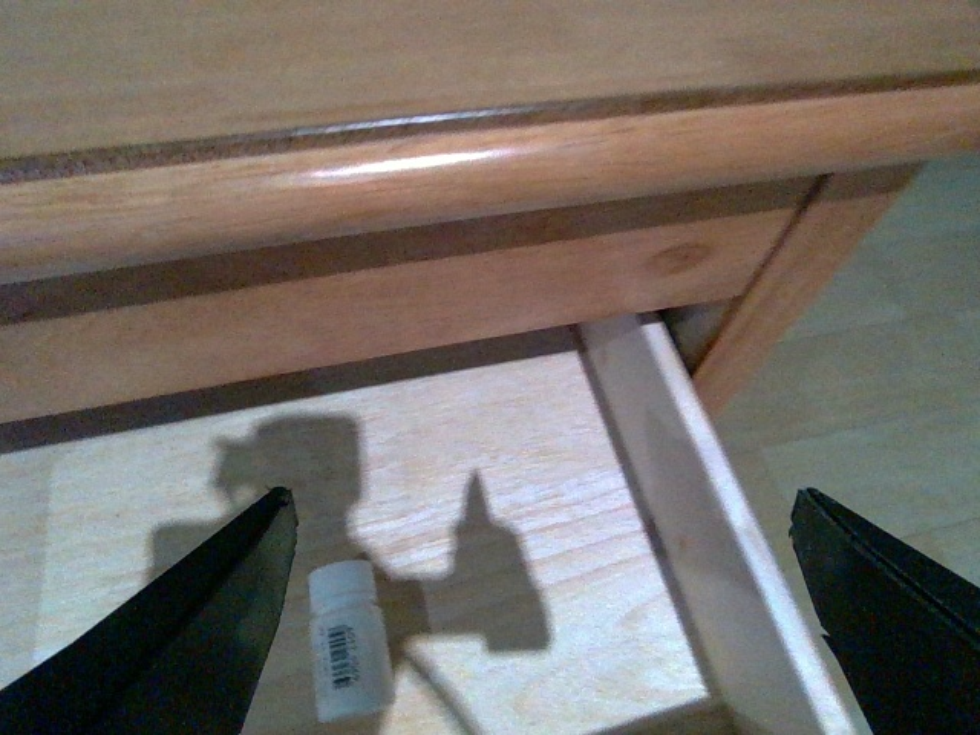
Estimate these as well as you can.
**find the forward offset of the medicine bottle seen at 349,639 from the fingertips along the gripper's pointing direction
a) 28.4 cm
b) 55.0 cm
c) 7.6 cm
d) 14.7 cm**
c) 7.6 cm

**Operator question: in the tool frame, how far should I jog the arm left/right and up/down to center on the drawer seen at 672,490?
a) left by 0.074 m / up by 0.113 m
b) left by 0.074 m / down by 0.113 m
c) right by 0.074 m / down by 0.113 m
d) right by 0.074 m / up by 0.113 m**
c) right by 0.074 m / down by 0.113 m

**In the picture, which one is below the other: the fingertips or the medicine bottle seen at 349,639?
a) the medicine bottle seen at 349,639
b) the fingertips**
a) the medicine bottle seen at 349,639

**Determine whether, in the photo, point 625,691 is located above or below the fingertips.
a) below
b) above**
a) below

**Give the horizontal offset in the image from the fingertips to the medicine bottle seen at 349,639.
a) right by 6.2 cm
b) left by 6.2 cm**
b) left by 6.2 cm

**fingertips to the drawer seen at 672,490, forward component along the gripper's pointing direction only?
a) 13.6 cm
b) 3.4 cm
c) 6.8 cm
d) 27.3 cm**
a) 13.6 cm

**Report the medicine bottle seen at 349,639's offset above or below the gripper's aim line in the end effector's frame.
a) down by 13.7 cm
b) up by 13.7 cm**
a) down by 13.7 cm

